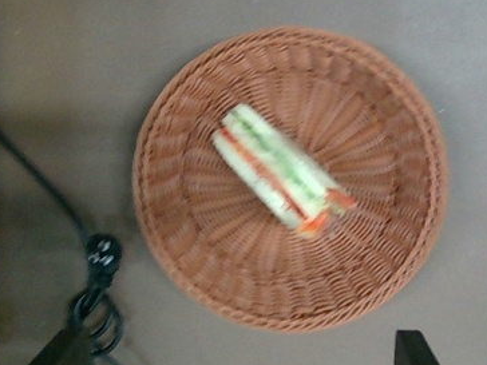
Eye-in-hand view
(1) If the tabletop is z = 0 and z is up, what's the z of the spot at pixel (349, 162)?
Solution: 1.6 cm
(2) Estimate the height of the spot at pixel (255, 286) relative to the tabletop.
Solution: 2.2 cm
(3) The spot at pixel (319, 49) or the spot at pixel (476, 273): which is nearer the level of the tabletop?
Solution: the spot at pixel (476, 273)
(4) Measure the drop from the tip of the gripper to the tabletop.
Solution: 37.6 cm
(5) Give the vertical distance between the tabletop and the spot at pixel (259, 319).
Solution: 5.3 cm
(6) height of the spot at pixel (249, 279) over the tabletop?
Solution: 1.8 cm
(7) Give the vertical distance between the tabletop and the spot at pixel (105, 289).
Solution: 2.0 cm
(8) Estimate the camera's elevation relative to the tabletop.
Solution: 52.5 cm
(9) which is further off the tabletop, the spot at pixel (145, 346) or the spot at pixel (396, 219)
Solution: the spot at pixel (396, 219)
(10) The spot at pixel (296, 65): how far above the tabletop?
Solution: 1.8 cm
